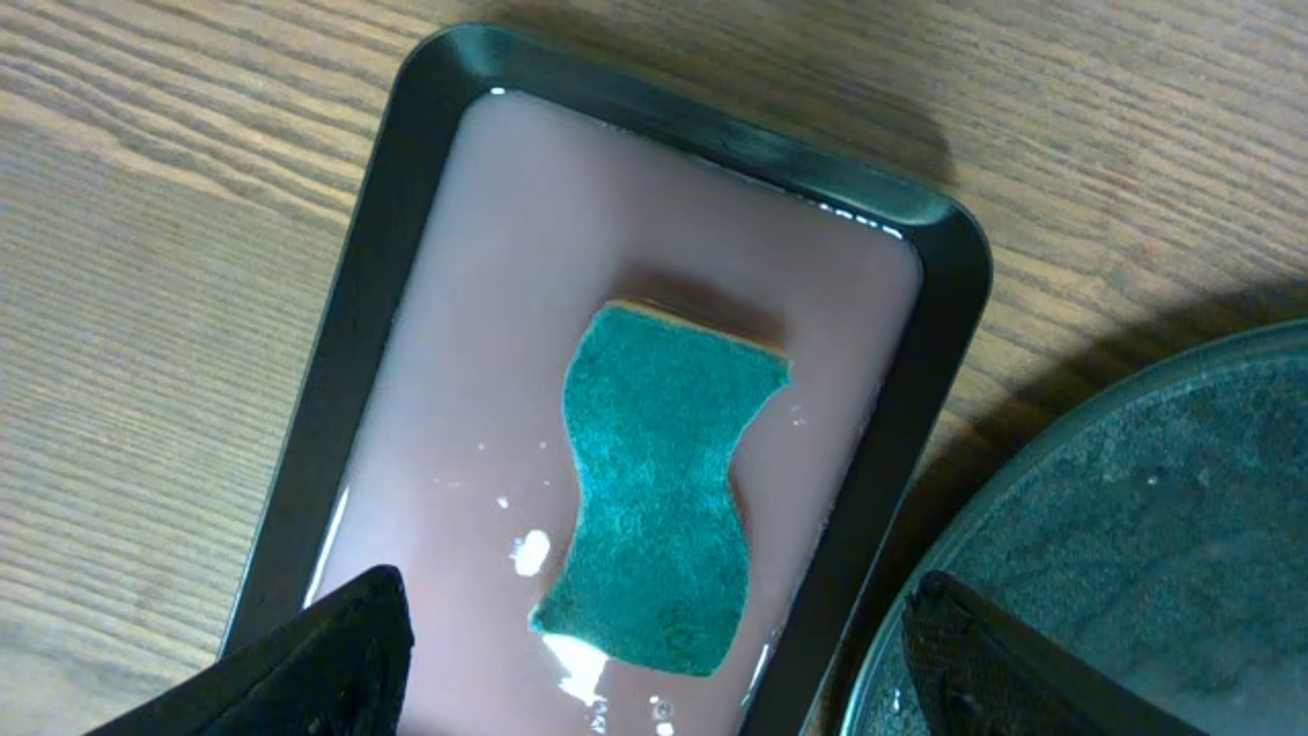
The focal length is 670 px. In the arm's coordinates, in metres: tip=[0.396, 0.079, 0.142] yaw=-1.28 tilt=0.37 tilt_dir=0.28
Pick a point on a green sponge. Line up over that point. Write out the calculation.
Green sponge: pixel (669, 387)
Spot straight below the gripper: (654, 443)
Offset right in the image: about 0.005 m
Offset up in the image: about 0.018 m
Image right, in the arm's axes = (cos(yaw), sin(yaw)) = (cos(-1.28), sin(-1.28)) = (0.287, -0.958)
Image up, in the arm's axes = (-sin(yaw), cos(yaw)) = (0.958, 0.287)
Move = offset right * image right + offset up * image up = 0.005 * (0.287, -0.958) + 0.018 * (0.958, 0.287) = (0.019, 0.000) m
Goal = tip + move = (0.396, 0.079) + (0.019, 0.000) = (0.415, 0.079) m
Length of the move = sqrt(0.019^2 + 0.000^2) = 0.019 m
Lined up before the move (within 0.02 m)? 0.019 < 0.02, so yes
